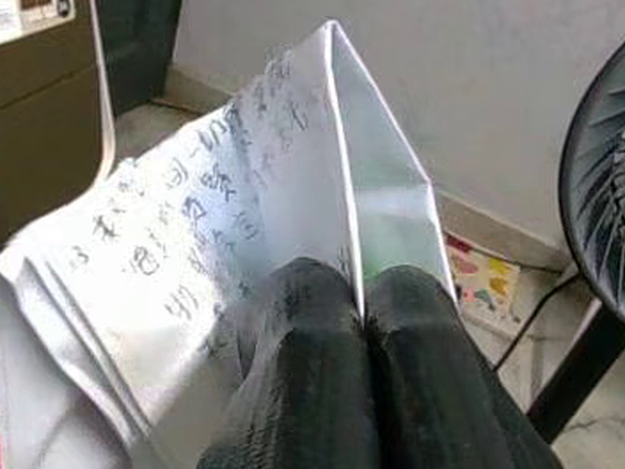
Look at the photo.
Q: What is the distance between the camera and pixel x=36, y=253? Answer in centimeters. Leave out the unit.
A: 12.3
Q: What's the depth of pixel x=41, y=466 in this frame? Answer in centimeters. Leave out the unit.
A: 12.3
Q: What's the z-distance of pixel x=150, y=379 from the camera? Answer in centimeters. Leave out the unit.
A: 12.1
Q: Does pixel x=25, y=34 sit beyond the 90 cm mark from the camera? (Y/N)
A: N
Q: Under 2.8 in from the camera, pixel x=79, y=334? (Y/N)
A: N
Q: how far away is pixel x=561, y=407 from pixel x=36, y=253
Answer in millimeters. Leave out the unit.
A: 696
